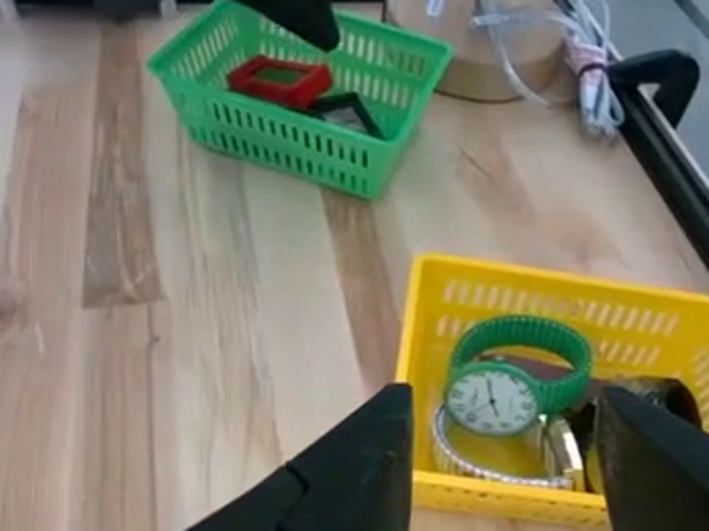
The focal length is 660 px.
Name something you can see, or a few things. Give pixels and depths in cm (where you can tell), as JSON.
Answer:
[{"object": "red rectangle", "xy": [276, 78], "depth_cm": 44.3}, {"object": "yellow basket", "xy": [577, 317], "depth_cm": 31.9}, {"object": "dark ring", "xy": [683, 395]}, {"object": "green ring", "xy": [520, 362]}]

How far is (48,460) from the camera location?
0.302 metres

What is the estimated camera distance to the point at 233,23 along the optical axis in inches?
18.13

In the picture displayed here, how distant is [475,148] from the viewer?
0.454 m

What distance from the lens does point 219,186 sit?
1.368ft

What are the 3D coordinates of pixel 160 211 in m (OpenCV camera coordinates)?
(-0.109, -0.030, 0.401)

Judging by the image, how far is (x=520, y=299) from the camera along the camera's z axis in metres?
0.319

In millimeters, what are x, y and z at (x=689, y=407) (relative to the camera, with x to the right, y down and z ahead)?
(154, 65, 285)

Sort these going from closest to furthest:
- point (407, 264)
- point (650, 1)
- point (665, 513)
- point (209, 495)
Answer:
point (665, 513), point (209, 495), point (407, 264), point (650, 1)

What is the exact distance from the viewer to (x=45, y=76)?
1.560 ft

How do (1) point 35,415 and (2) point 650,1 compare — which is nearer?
(1) point 35,415

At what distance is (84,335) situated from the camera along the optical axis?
34.5 centimetres

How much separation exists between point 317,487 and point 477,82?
0.443 m

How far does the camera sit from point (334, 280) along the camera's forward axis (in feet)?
1.225

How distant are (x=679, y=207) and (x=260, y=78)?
0.933ft

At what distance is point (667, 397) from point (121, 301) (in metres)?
0.275

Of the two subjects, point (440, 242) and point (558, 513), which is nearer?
point (558, 513)

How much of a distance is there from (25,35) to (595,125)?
403 millimetres
